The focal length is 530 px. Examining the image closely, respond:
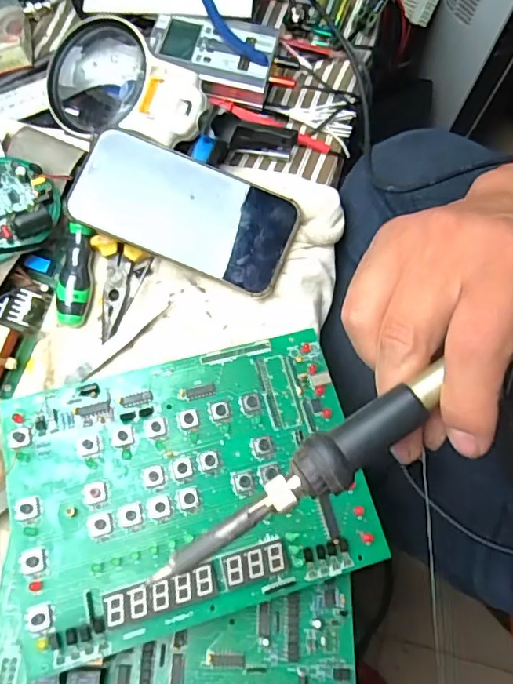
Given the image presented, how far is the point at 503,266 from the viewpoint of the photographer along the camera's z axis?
0.611ft

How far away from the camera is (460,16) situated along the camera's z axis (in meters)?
0.691

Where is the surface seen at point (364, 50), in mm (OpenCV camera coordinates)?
(99, -267, 463)

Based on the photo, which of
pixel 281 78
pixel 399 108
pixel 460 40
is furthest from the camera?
pixel 399 108

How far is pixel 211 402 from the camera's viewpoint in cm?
36.7

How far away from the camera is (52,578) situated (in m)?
0.325

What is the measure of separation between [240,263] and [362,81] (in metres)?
0.221

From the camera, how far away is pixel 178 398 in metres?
0.368

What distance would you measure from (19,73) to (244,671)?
1.616 feet

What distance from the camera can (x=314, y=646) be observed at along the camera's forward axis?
35.2 cm

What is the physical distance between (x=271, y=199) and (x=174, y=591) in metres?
0.267

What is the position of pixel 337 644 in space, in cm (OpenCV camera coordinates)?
(5.3, 19.0, 35.3)

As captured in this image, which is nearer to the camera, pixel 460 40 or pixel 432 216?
pixel 432 216

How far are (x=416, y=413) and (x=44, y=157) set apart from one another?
0.344m

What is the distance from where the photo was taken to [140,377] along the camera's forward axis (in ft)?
1.213

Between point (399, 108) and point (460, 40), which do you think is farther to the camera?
point (399, 108)

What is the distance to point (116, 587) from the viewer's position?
1.062 feet

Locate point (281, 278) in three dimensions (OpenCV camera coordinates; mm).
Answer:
(21, -51, 402)

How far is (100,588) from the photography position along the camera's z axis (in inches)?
12.80

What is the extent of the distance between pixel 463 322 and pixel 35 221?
1.012 feet

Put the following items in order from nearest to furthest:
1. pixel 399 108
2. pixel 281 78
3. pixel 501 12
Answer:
1. pixel 281 78
2. pixel 501 12
3. pixel 399 108

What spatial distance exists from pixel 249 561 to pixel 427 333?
0.651 feet
